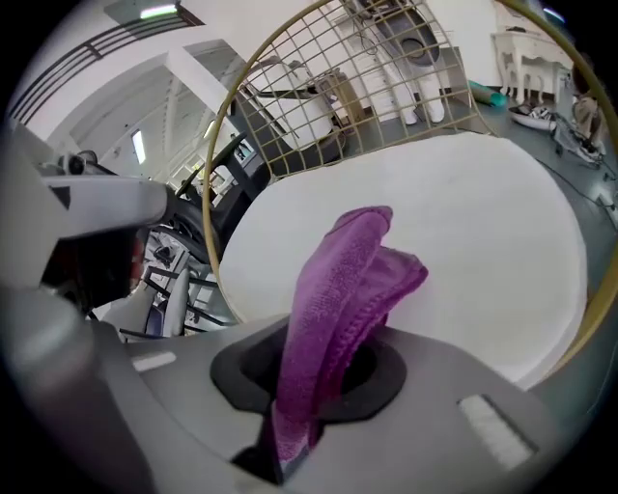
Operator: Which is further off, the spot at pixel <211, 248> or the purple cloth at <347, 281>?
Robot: That's the spot at pixel <211, 248>.
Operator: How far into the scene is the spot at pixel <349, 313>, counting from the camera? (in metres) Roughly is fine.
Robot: Close to 0.06 metres.
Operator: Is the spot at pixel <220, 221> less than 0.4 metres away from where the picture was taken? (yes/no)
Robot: No
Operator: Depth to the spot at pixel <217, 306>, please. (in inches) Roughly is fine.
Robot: 49 inches, roughly.
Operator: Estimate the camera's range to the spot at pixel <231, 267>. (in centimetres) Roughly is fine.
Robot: It's 20 centimetres away.
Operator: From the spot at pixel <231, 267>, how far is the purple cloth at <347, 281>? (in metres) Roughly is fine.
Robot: Just about 0.19 metres.
